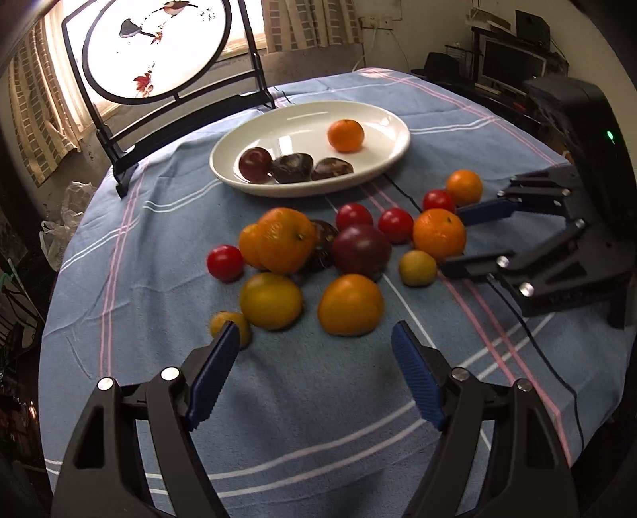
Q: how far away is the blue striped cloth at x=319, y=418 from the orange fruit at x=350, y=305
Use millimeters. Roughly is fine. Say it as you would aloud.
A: seventy millimetres
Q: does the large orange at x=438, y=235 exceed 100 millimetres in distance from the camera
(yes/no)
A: yes
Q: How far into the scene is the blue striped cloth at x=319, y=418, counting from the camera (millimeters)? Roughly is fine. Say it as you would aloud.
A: one hundred twenty-one millimetres
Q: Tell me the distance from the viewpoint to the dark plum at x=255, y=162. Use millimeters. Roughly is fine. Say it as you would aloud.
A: two hundred thirty-seven millimetres
